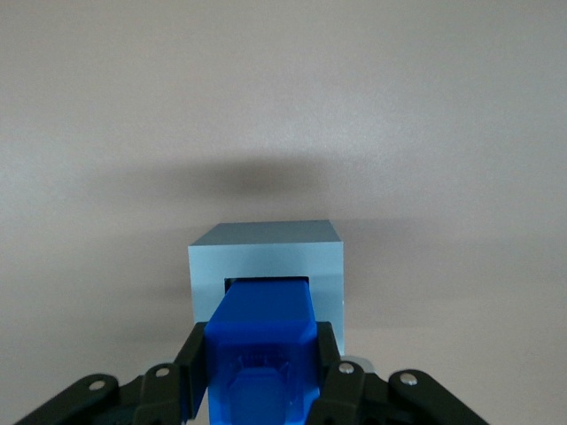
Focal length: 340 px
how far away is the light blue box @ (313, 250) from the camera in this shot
roughly 20.2 centimetres
